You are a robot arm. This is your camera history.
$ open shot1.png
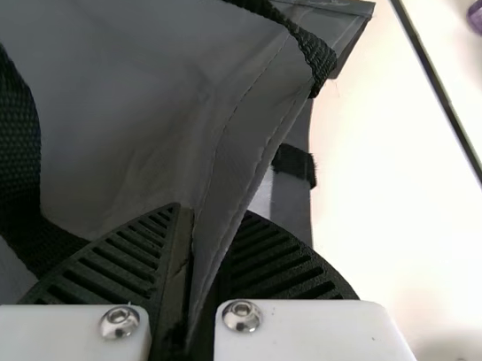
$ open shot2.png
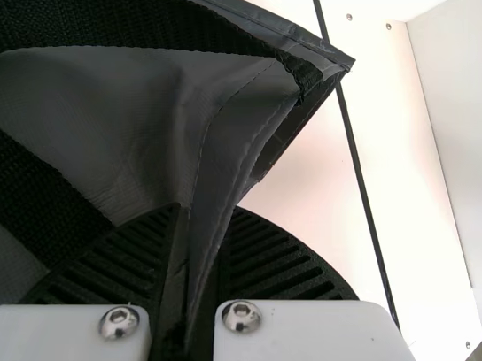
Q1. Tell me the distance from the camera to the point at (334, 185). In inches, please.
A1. 21.0 inches.

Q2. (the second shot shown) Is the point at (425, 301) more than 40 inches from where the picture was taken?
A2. No.

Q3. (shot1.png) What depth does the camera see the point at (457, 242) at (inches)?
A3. 16.7 inches.

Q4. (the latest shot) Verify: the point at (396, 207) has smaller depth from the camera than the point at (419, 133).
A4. Yes.

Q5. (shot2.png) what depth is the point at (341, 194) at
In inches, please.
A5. 21.3 inches.

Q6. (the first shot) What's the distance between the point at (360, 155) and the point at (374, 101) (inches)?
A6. 3.1 inches.

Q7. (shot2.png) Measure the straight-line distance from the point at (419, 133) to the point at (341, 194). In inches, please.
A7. 12.0 inches.

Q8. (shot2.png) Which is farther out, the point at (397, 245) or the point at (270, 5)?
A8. The point at (397, 245).

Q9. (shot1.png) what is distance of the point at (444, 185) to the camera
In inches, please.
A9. 17.3 inches.

